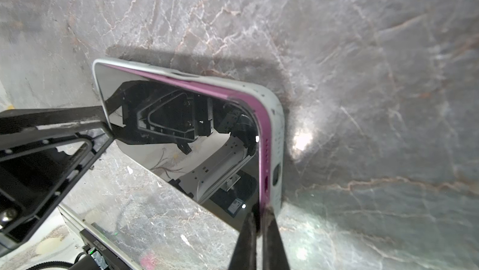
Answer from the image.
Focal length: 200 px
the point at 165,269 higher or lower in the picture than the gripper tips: lower
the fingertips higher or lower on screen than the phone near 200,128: lower
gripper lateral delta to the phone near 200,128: 0.032 m to the left
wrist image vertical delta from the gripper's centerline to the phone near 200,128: 0.025 m up
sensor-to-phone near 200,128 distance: 0.117 m
